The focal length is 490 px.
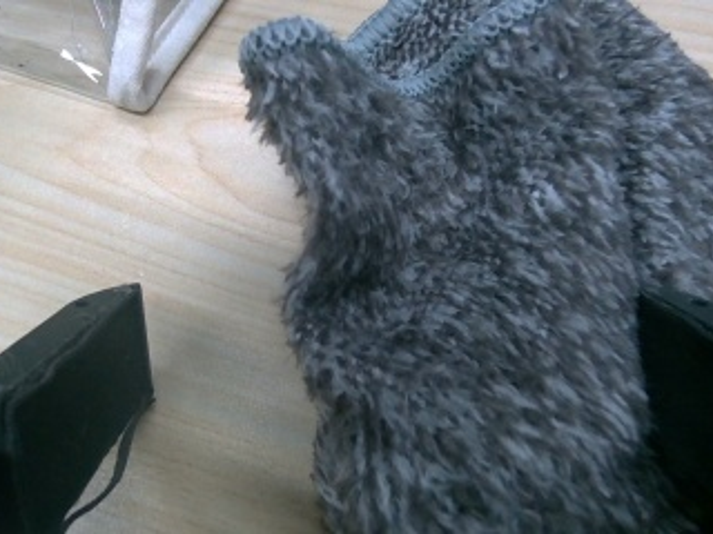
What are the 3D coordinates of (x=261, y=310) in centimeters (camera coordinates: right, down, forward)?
(-2.1, 0.9, 10.4)

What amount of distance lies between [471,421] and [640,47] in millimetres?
92

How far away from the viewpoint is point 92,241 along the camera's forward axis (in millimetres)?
110

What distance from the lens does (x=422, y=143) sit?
88 mm

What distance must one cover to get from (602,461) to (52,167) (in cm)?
13.2

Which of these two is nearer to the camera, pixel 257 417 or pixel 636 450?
pixel 636 450

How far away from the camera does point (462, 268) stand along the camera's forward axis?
8.5 centimetres

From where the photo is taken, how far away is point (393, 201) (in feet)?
0.26

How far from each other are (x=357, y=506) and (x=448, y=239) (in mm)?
47

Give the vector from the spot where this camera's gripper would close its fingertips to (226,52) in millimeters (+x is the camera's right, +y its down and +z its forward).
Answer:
(-43, -71, 31)

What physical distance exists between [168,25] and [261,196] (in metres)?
0.07

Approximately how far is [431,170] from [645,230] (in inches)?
1.54

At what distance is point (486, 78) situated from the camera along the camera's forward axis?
0.09m

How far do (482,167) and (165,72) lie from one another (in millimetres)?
95

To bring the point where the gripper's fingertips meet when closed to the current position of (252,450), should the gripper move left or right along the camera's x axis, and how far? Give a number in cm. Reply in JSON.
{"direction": "left", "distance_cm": 2.3}

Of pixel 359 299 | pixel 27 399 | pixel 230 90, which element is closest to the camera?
pixel 27 399

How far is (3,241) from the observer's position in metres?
0.11

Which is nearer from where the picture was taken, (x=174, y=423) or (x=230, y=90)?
(x=174, y=423)

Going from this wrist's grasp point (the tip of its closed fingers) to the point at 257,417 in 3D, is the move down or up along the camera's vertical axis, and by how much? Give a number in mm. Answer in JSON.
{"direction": "down", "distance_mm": 23}

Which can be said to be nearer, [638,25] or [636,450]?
[636,450]

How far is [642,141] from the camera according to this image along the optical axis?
0.320 ft

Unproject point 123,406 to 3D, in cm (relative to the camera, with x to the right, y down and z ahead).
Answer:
(-3.8, 2.3, 7.6)

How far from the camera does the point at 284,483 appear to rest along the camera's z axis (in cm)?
8.8

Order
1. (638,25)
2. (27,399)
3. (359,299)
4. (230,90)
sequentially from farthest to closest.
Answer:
(230,90) → (638,25) → (359,299) → (27,399)

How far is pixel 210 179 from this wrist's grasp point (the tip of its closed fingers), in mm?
50

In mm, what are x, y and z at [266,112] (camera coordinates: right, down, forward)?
(-13, -22, 68)

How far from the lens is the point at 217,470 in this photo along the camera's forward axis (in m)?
0.09
